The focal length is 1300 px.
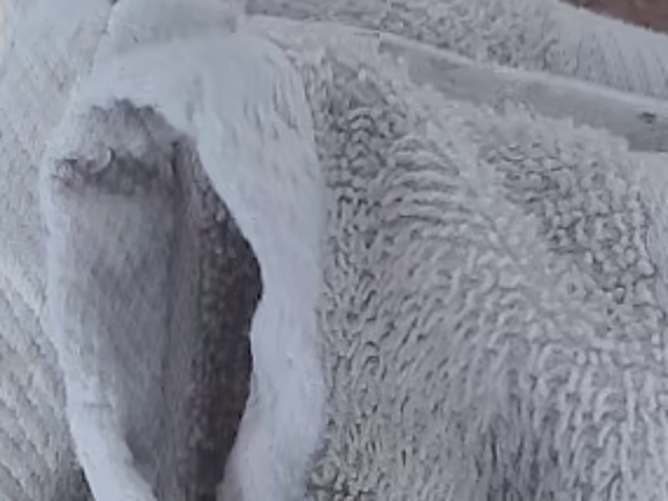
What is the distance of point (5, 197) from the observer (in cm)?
14.2

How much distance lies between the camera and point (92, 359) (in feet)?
0.430

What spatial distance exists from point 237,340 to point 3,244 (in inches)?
1.14

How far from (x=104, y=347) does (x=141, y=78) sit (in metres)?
0.028

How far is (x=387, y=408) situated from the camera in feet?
0.465

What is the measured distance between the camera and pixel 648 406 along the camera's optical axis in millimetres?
144

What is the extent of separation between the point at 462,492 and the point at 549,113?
46mm

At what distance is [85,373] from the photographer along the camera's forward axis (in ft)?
0.430

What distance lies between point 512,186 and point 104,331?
1.91 inches

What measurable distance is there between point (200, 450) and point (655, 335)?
5.3 cm

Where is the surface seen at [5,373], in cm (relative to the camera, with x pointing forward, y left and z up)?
(13.9, 3.7, -1.3)

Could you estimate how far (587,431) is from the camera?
14.3 centimetres

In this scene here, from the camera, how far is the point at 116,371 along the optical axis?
13.2 cm

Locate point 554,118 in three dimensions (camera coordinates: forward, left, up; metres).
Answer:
(0.153, -0.026, 0.016)

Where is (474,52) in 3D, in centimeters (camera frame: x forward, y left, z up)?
(15.4, -1.7, 2.4)

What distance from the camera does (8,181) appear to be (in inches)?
5.57

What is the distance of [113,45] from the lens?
0.456 feet
